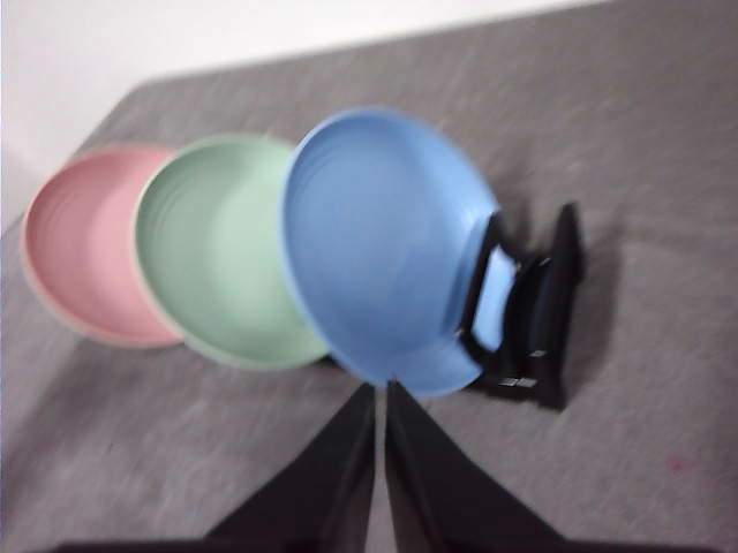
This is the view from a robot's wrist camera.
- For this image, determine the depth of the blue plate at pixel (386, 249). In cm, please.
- 37.5 centimetres
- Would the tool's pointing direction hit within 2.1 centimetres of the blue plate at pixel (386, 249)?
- no
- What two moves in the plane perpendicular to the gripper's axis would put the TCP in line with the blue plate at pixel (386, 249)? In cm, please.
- right: 0.6 centimetres, then down: 4.6 centimetres
